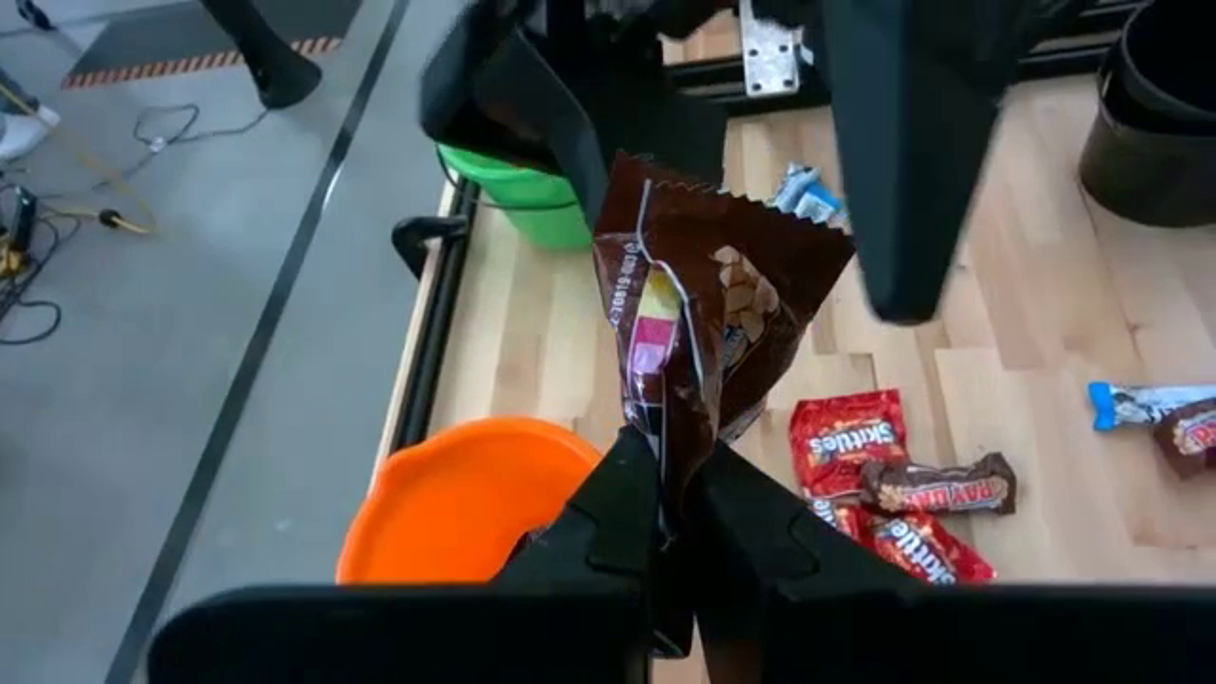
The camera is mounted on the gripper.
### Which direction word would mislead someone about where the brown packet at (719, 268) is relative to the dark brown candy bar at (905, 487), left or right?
Right

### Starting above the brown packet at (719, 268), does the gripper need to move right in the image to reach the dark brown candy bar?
Yes

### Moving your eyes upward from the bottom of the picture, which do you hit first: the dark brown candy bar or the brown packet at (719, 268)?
The dark brown candy bar

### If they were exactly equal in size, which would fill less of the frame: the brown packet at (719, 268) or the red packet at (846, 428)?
The red packet

